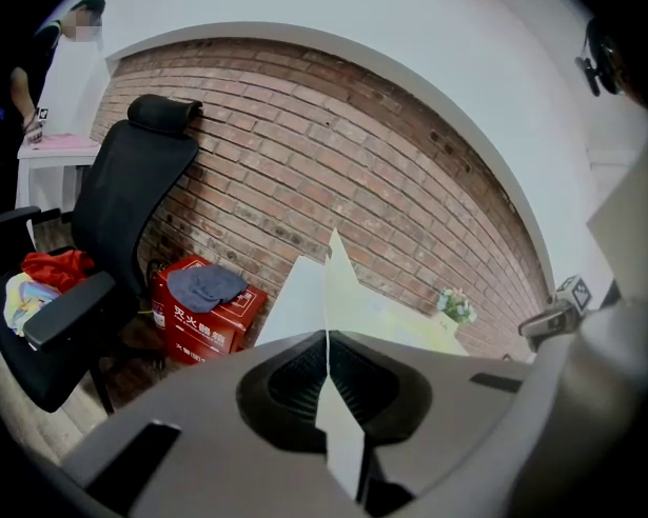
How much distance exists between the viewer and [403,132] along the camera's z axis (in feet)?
1.405

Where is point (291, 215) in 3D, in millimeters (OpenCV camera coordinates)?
(-112, -150, 527)

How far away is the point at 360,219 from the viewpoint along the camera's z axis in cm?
53.2

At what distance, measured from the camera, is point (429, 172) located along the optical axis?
471 millimetres

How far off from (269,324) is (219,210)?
19.82 inches

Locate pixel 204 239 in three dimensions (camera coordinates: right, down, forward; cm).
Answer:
(-48.1, -7.7, 55.1)

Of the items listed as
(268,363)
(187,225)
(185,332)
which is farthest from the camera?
(187,225)

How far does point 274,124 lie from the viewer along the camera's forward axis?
1.396 feet

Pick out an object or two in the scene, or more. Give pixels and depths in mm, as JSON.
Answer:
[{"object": "brick wall", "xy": [330, 165], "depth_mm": 474}]

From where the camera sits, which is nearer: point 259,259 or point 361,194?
point 361,194

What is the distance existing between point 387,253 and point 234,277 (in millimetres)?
582

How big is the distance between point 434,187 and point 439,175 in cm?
5.5

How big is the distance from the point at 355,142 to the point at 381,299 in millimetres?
572

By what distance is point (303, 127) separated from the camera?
43.2 centimetres

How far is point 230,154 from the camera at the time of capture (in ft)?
1.486

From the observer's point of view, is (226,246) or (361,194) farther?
(226,246)

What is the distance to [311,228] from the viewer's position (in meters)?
0.543

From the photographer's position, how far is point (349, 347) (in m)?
0.086
